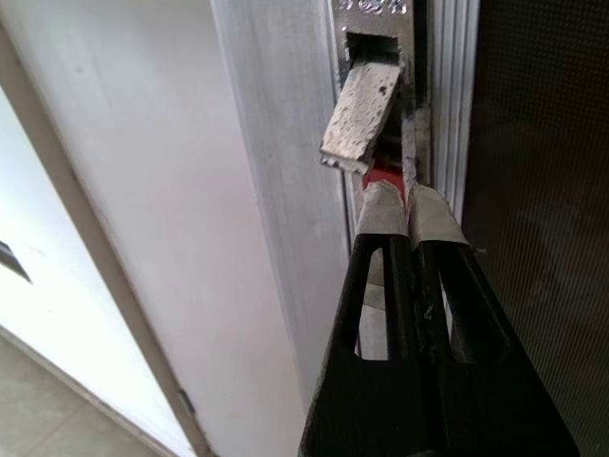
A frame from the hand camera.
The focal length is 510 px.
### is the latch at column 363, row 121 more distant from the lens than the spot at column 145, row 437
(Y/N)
N

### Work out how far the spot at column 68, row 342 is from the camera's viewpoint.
150 cm

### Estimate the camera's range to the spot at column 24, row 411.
180 cm

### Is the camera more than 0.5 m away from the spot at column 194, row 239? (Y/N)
Y

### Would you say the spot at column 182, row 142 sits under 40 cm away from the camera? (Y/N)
N

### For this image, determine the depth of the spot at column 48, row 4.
64 cm

